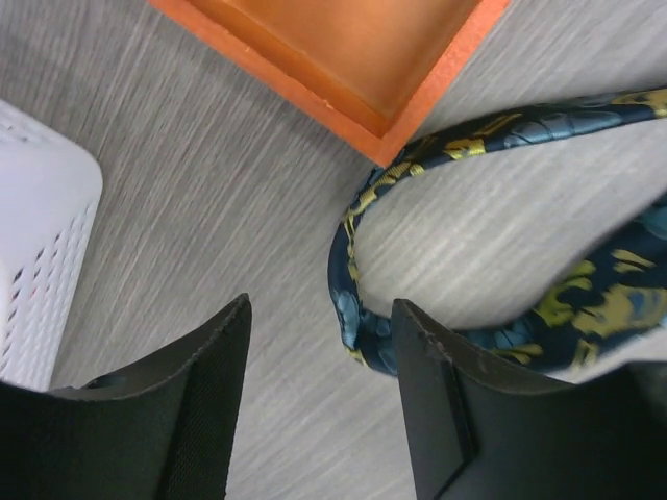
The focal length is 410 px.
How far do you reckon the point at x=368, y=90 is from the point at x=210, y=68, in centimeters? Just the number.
7.0
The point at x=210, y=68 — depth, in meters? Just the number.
0.175
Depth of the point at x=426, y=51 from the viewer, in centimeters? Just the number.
15.4
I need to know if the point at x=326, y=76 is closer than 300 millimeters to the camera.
Yes
